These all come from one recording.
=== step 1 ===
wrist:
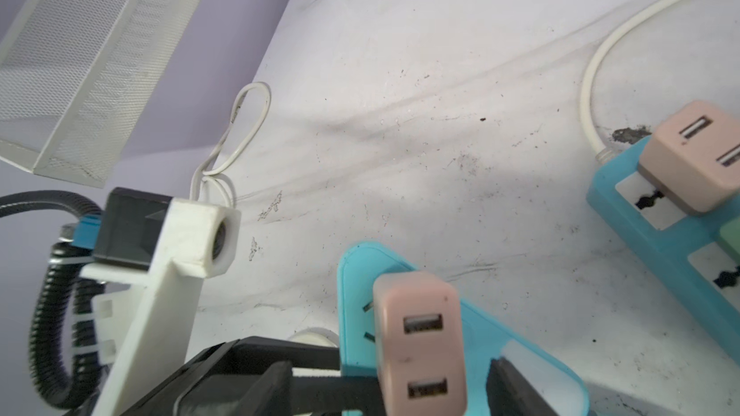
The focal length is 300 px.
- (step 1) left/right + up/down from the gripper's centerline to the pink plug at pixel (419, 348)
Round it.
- right by 1 cm, up by 1 cm
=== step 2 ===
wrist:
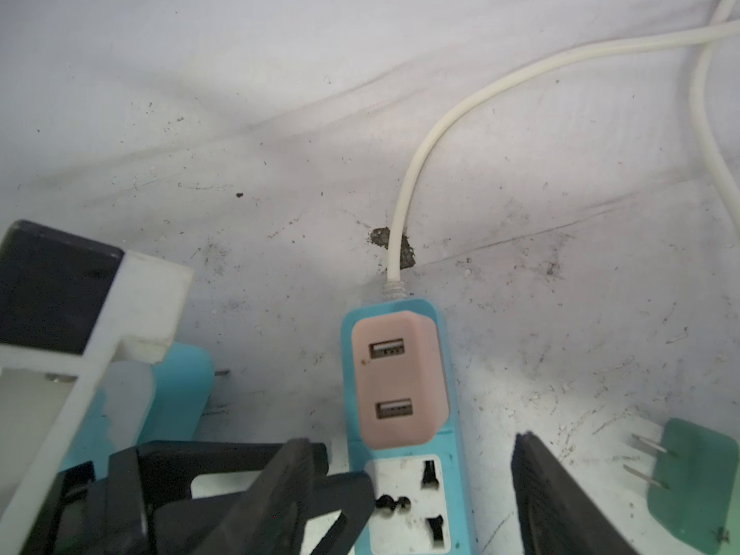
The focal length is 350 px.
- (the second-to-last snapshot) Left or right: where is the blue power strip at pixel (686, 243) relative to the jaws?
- right
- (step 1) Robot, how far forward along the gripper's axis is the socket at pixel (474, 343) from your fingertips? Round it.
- 3 cm
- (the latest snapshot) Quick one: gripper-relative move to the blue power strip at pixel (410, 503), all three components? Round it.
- right by 0 cm, down by 7 cm, forward by 3 cm
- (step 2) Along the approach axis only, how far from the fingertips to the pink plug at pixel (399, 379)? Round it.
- 5 cm
